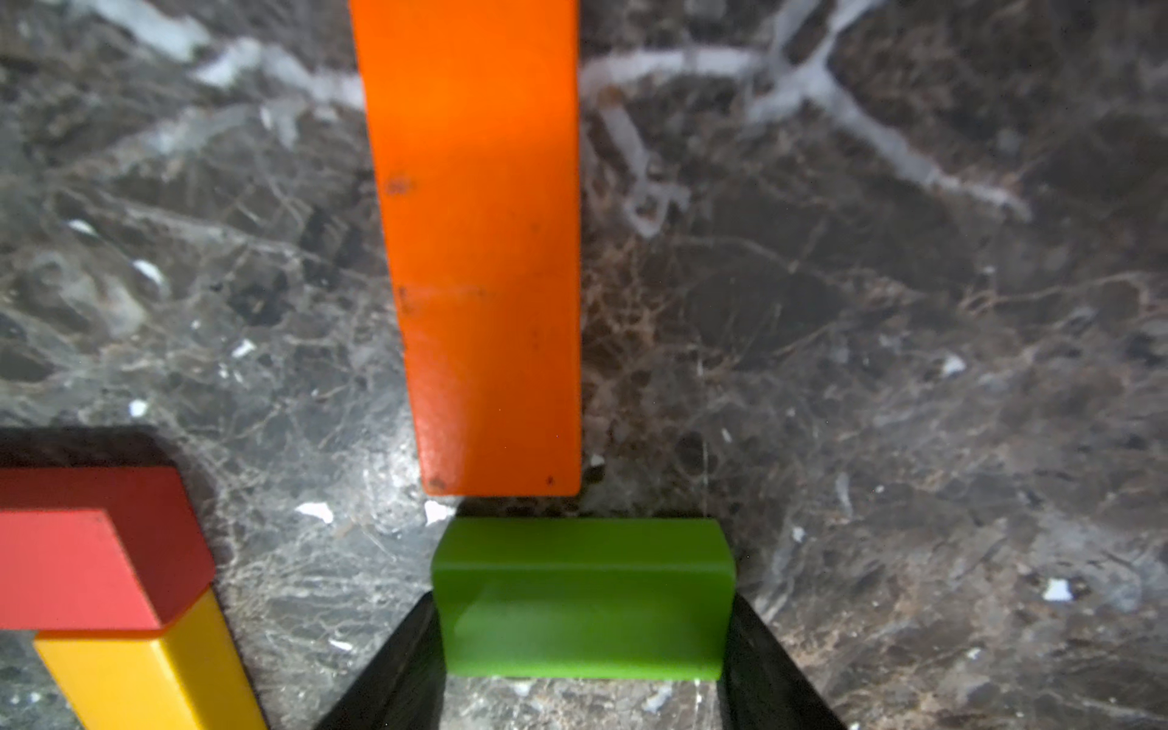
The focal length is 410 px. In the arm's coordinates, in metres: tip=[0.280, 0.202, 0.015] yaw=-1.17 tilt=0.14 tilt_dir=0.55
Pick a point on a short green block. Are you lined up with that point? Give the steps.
Short green block: at (581, 595)
Spot straight below the gripper: (581, 605)
Offset right in the image ≈ 0.000 m
Offset up in the image ≈ 0.013 m
Image right, in the arm's axes = (cos(yaw), sin(yaw)) = (cos(-1.17), sin(-1.17)) = (0.390, -0.921)
Image up, in the arm's axes = (-sin(yaw), cos(yaw)) = (0.921, 0.390)
Move = offset right × image right + offset up × image up = 0.000 × (0.390, -0.921) + 0.013 × (0.921, 0.390) = (0.012, 0.005) m
Goal = tip + move = (0.280, 0.202) + (0.012, 0.005) = (0.292, 0.207) m
Distance to move = √(0.012² + 0.005²) = 0.013 m
Lined up (within 0.02 m)? 0.013 < 0.02, so yes
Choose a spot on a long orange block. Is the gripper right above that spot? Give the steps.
Long orange block: at (481, 253)
Spot straight below the gripper: (581, 605)
Offset right in the image ≈ -0.015 m
Offset up in the image ≈ 0.075 m
Image right, in the arm's axes = (cos(yaw), sin(yaw)) = (cos(-1.17), sin(-1.17)) = (0.390, -0.921)
Image up, in the arm's axes = (-sin(yaw), cos(yaw)) = (0.921, 0.390)
Move = offset right × image right + offset up × image up = -0.015 × (0.390, -0.921) + 0.075 × (0.921, 0.390) = (0.063, 0.043) m
Goal = tip + move = (0.280, 0.202) + (0.063, 0.043) = (0.343, 0.245) m
Distance to move = √(0.063² + 0.043²) = 0.076 m
Lined up (within 0.02 m)? 0.076 ≥ 0.02, so no
